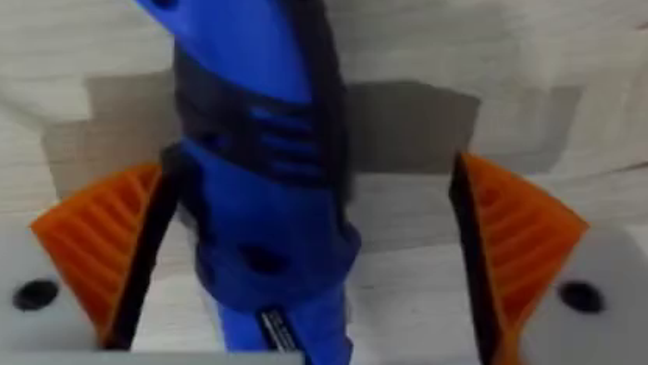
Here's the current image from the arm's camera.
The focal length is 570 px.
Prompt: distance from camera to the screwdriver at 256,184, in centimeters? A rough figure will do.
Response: Roughly 18 cm.

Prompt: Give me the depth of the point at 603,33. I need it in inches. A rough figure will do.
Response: Roughly 7 in.

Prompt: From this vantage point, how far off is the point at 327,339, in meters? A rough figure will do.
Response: Roughly 0.22 m.

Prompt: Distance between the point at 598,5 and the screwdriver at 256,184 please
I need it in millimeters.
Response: Roughly 123 mm.

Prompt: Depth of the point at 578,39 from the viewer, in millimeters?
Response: Roughly 190 mm.

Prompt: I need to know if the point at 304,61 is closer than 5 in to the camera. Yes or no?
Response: No.

